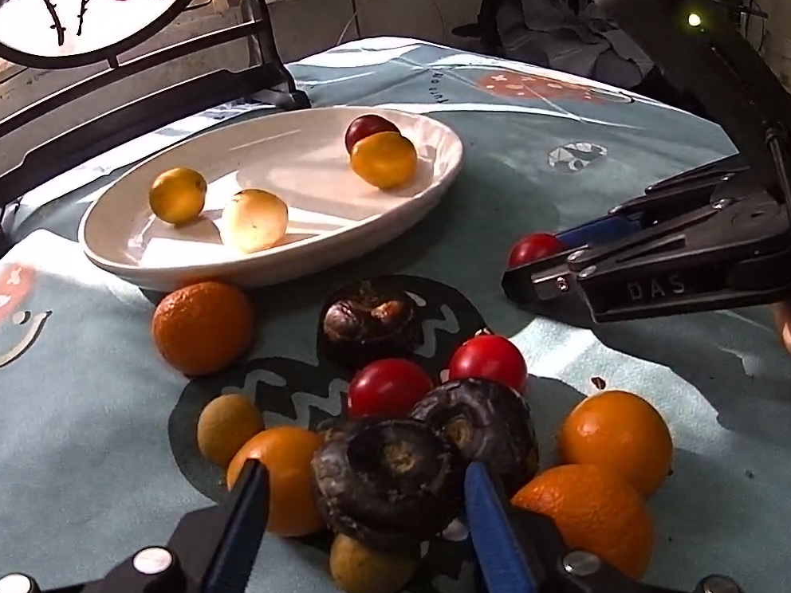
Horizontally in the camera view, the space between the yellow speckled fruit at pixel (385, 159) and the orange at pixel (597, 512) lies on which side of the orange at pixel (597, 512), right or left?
Left.

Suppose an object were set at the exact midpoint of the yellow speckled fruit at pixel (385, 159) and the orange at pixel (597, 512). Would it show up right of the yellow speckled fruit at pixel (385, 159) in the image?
Yes.

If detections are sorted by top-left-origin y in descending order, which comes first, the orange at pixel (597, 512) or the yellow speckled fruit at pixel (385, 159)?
The orange.

